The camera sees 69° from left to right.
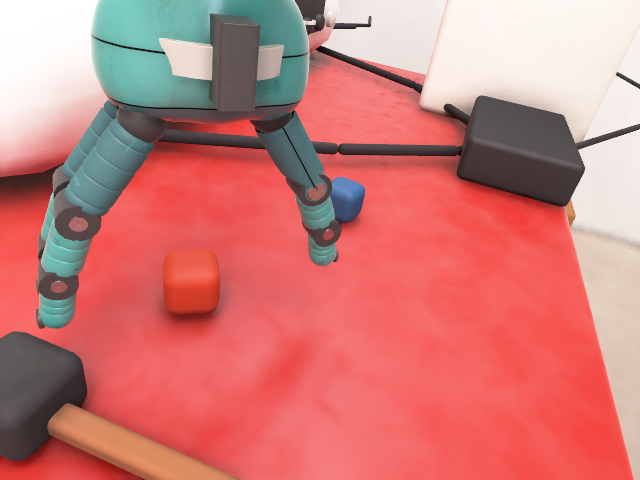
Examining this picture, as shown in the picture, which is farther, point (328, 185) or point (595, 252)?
point (595, 252)

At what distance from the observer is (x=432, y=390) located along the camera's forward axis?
28.0 cm

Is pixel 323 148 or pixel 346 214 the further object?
pixel 323 148

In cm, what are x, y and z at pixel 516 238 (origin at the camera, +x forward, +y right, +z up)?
(45.5, 19.4, 0.1)

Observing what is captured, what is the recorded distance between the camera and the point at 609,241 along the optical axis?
6.786ft

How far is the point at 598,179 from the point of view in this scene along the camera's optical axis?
1.992 meters

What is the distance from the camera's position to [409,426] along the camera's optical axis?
0.257 metres

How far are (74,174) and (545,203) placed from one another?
1.631 feet

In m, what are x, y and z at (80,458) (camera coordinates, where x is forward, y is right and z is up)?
(0.215, -0.111, -0.102)

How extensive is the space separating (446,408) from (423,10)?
196.3cm

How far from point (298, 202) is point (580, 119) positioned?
2.006ft

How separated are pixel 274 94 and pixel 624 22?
64.5 cm

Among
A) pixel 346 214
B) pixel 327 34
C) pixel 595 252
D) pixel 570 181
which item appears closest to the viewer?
pixel 346 214

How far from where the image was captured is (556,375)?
0.307 m

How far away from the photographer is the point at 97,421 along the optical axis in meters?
0.213

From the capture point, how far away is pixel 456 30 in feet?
2.259

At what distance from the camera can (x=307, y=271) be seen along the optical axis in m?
0.359

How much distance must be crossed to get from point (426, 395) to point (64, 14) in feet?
1.199

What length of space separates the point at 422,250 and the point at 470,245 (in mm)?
53

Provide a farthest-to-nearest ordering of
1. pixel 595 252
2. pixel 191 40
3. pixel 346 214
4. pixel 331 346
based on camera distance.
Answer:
pixel 595 252 > pixel 346 214 > pixel 331 346 > pixel 191 40

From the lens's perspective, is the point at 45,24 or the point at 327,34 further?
the point at 327,34

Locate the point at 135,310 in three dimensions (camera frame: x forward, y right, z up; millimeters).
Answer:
(297, -119, -45)

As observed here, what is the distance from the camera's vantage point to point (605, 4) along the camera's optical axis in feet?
2.023
